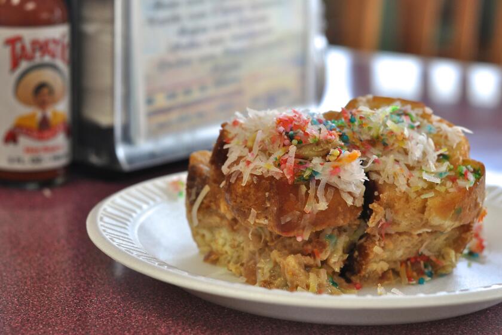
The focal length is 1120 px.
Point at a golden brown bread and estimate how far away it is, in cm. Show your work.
Pixel: (308, 242)
Edge pixels: (191, 228), (480, 206)
Span in pixels = √((480 - 191)² + (228 - 206)²) = 290 px
Actual span ≈ 13.0 cm
Distance = focal length · actual span / span in pixels = 1120 · 13.0 / 290 = 50.2 cm
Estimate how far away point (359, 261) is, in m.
0.51
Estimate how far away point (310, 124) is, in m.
0.51
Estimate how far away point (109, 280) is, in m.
0.53
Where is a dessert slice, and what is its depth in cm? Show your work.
Pixel: (412, 188)
Edge pixels: (400, 100), (423, 279)
Span in pixels = √((423 - 400)² + (279 - 100)²) = 180 px
Actual span ≈ 8.2 cm
Distance = focal length · actual span / span in pixels = 1120 · 8.2 / 180 = 51.0 cm
